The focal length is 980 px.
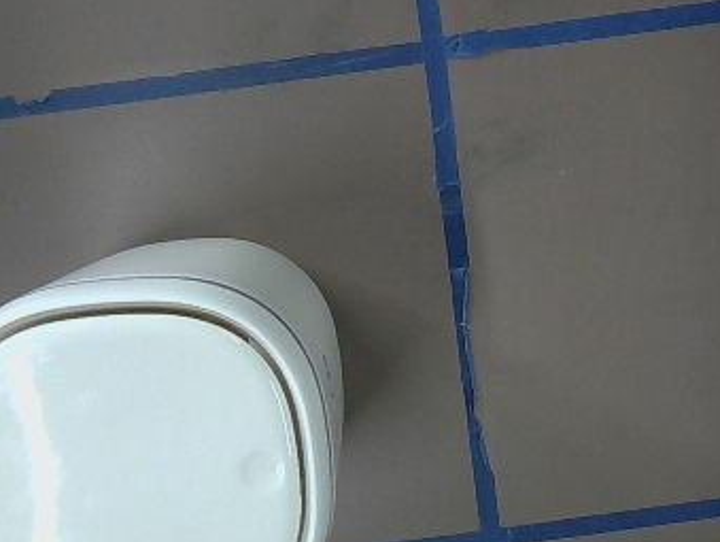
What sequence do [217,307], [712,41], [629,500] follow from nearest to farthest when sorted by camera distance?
1. [217,307]
2. [712,41]
3. [629,500]

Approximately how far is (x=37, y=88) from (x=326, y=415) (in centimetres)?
21.3

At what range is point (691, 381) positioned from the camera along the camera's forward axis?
0.46 m

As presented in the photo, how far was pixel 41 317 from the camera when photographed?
332mm

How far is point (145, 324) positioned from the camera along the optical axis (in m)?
0.33

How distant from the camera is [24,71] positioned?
450 millimetres

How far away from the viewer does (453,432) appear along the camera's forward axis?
474 millimetres

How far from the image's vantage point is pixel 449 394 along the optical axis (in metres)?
0.47

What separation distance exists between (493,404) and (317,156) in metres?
0.14

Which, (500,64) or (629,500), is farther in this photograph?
(629,500)

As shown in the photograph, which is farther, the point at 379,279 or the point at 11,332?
the point at 379,279

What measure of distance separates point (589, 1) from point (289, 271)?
17.9cm

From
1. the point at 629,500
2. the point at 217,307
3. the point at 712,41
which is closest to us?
the point at 217,307

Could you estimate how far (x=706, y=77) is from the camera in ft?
1.42

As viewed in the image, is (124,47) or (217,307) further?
(124,47)

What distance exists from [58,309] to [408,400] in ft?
0.63

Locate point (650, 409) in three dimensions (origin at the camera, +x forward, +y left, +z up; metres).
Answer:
(0.467, -0.141, -0.067)

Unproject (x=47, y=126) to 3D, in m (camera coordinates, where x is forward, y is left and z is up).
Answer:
(0.454, 0.139, 0.065)

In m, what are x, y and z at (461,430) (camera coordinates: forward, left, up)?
(0.474, -0.049, -0.077)

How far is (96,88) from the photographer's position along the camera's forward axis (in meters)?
0.45

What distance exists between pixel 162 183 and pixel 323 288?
87mm

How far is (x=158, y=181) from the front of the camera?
457mm

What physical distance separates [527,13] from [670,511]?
25.1cm
